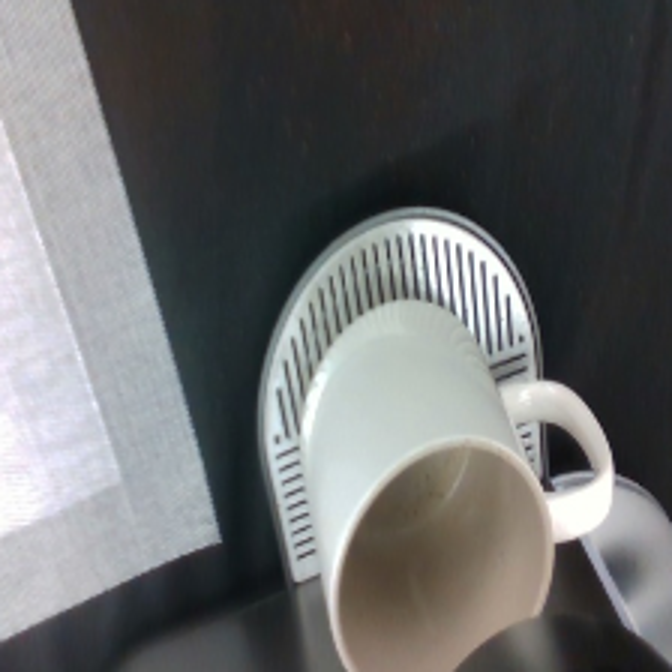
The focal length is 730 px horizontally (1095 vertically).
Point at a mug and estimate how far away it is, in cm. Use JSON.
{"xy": [436, 529], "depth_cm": 38.6}
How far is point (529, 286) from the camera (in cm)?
39.6
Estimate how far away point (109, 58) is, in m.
0.33
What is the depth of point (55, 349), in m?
0.36
